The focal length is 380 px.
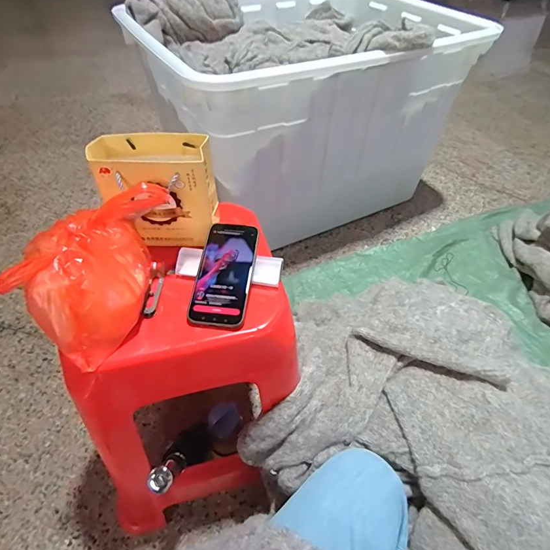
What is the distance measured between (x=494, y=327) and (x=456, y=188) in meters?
0.98

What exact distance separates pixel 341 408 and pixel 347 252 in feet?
2.50

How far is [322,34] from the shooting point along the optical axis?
4.272 feet

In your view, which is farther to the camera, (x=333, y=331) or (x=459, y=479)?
(x=333, y=331)

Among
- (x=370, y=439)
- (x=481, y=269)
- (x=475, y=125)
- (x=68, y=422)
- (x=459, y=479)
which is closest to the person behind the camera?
(x=459, y=479)

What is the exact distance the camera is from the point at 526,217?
4.157ft

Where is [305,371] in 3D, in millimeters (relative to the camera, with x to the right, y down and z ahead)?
(52, 163, 627)

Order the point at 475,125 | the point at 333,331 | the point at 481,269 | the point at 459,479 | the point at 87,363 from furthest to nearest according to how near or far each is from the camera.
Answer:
the point at 475,125 > the point at 481,269 > the point at 333,331 > the point at 459,479 > the point at 87,363

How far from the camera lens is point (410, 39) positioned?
0.89 m

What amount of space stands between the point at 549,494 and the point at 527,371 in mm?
203

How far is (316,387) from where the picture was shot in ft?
2.06

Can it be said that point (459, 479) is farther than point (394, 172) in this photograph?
No

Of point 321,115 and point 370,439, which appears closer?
point 370,439

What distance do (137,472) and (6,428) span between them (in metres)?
0.42

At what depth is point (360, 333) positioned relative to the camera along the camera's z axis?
67.8 cm

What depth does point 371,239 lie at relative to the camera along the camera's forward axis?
4.379ft

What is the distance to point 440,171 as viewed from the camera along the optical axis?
1.59m

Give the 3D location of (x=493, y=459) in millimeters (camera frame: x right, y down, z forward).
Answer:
(320, 270, 540)

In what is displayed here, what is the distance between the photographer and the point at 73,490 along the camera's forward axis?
77.8 centimetres

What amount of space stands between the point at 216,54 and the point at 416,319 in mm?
1030

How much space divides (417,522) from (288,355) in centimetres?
30.5

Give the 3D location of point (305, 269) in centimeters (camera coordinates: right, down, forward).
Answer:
(9.9, -1.6, 123.3)

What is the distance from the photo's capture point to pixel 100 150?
0.54m
